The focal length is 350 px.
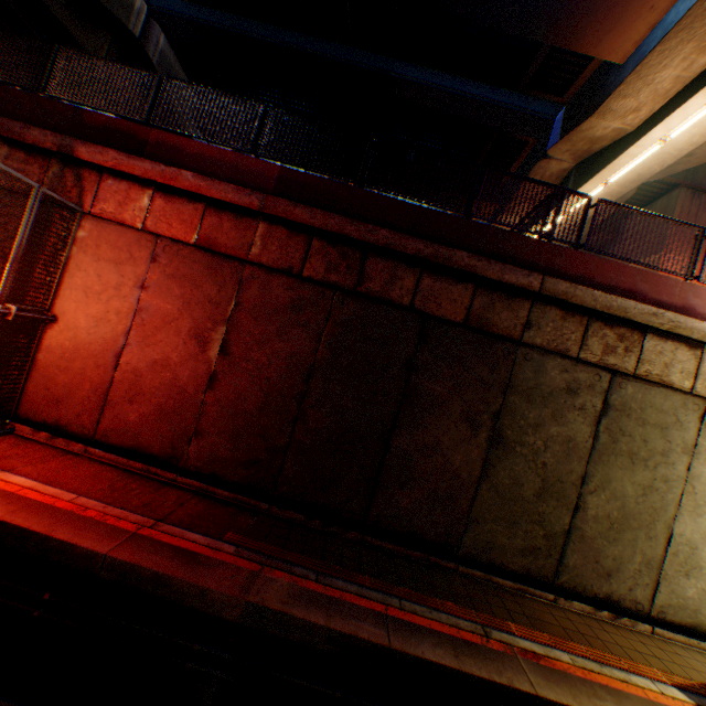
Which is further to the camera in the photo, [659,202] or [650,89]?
[659,202]

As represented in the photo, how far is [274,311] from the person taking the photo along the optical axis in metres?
7.57

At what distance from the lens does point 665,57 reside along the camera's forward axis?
349 inches

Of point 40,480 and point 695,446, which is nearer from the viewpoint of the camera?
point 40,480

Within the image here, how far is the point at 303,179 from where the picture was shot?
782cm

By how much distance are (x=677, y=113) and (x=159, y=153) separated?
1336 cm

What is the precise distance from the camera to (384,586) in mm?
5875

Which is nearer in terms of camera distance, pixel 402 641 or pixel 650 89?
pixel 402 641

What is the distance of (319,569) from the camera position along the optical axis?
5805mm

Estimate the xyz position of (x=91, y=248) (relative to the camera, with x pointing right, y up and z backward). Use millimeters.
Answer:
(-5706, 2270, -7688)

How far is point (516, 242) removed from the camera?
25.2ft

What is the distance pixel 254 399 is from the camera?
295 inches

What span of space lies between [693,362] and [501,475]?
461 cm

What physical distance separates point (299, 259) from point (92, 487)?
5.74m

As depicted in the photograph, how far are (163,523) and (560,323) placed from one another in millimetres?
8349

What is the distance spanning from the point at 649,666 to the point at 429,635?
4.10 m

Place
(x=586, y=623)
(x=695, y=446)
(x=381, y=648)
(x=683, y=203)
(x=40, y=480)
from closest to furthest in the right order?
(x=381, y=648), (x=40, y=480), (x=586, y=623), (x=695, y=446), (x=683, y=203)

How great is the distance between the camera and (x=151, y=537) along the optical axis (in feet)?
17.6

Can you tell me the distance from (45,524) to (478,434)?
7.39m

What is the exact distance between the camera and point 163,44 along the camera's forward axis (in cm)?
1630

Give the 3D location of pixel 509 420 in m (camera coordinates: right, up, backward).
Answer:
(3.26, -1.42, -7.38)

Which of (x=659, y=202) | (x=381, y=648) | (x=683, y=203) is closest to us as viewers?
(x=381, y=648)

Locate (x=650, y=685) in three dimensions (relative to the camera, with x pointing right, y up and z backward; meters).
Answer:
(4.58, -5.12, -5.44)
